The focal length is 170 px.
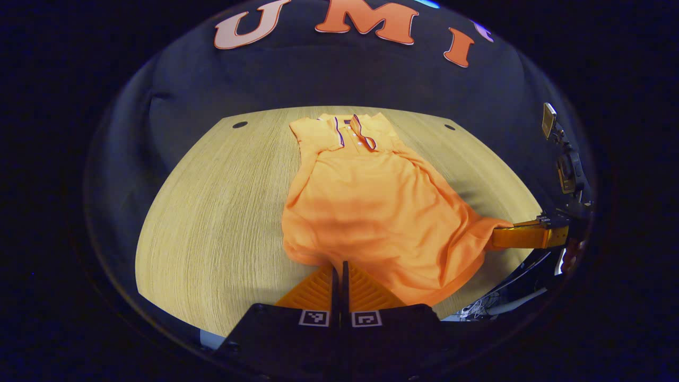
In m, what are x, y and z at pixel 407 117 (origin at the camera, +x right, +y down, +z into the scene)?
(0.279, -0.358, 0.588)

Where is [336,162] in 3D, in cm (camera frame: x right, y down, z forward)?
(-0.5, -7.1, 31.9)

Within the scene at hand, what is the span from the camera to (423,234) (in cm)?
20.9

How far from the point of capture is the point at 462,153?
16.11 inches

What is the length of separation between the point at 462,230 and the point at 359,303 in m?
0.217

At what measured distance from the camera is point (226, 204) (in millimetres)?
239

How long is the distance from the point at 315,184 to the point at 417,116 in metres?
0.625

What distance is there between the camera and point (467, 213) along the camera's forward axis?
0.745ft

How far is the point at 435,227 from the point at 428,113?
740mm

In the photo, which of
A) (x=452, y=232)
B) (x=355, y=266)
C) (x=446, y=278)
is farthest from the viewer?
(x=452, y=232)

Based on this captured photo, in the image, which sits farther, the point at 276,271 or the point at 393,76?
the point at 393,76

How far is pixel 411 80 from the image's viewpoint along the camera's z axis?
0.500m

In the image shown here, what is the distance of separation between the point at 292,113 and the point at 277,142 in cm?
25.2

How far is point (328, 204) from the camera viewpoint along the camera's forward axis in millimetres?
247

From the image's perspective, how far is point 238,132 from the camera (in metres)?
0.434

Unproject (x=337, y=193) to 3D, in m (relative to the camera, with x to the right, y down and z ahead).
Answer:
(-0.003, -0.001, 0.263)

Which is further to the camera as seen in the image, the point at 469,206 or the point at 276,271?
the point at 469,206

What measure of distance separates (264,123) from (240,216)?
1.320ft

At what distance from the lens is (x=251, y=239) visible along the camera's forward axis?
20.2cm

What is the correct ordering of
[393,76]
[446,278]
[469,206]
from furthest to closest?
[393,76]
[469,206]
[446,278]

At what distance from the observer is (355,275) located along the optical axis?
0.119m

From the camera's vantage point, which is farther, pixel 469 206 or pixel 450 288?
pixel 469 206

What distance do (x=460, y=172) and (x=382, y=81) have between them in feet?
1.653
